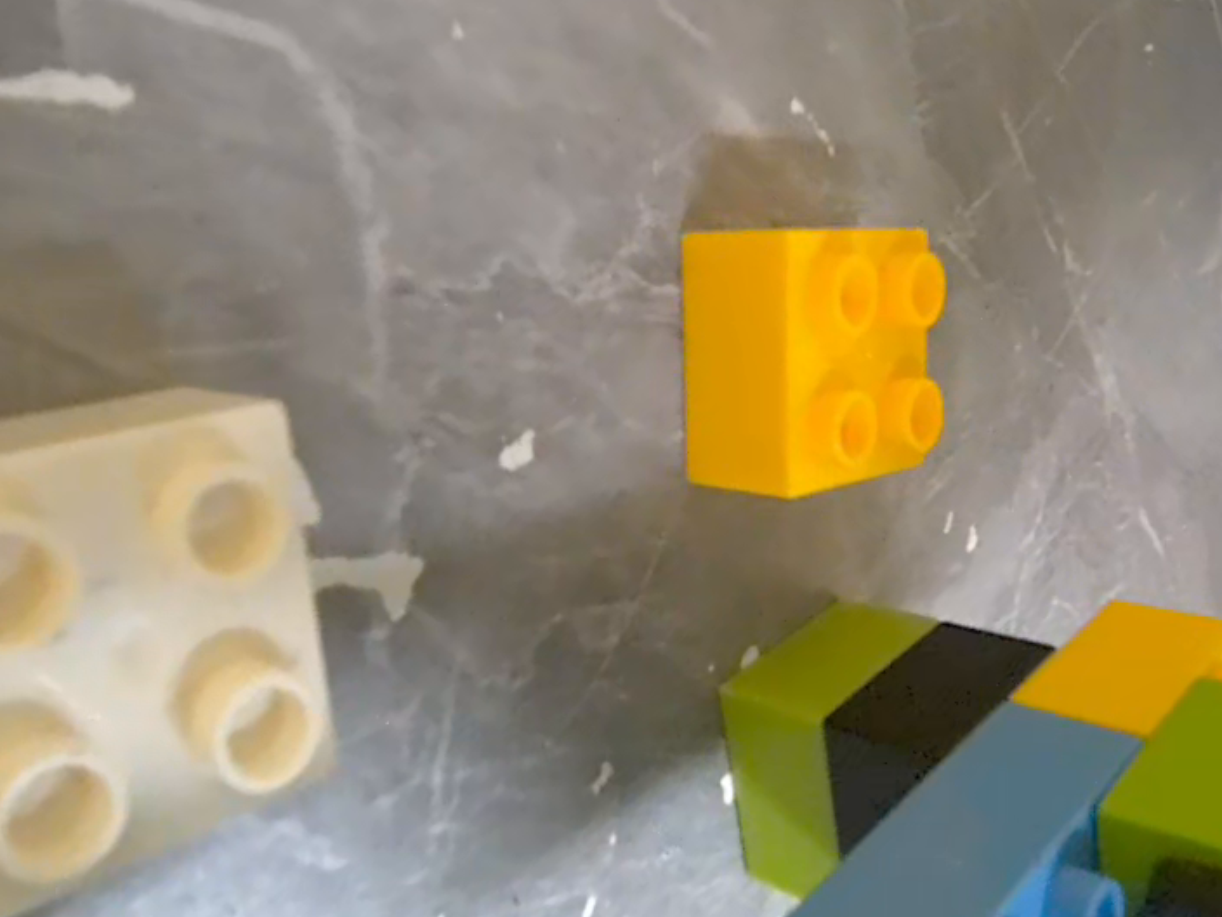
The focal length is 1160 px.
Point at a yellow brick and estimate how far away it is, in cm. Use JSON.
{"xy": [806, 304], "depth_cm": 14.4}
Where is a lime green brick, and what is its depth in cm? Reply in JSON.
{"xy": [830, 659], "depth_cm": 17.4}
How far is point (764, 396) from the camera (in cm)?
14.8
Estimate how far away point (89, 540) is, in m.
0.085
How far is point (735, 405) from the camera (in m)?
0.152
